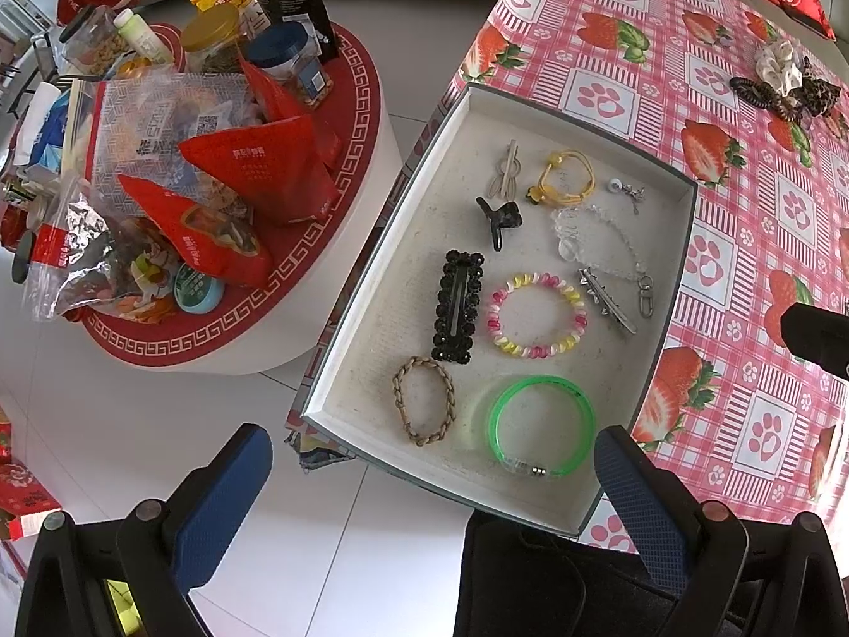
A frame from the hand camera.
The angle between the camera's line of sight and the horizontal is 80°.
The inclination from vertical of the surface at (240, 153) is 19°.
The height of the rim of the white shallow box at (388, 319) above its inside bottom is 0.023 m.
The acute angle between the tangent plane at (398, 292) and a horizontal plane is 1°.
